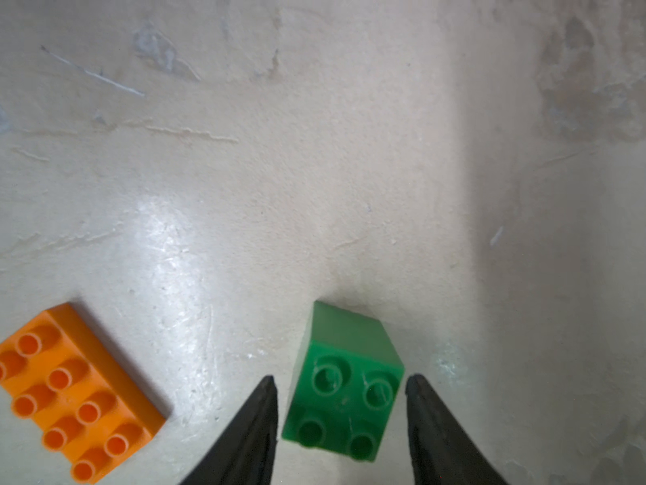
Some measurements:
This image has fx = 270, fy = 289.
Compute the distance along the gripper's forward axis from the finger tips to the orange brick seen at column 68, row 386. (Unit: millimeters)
6 mm
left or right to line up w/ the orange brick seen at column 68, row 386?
left
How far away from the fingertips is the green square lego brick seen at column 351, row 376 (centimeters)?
1.6 cm
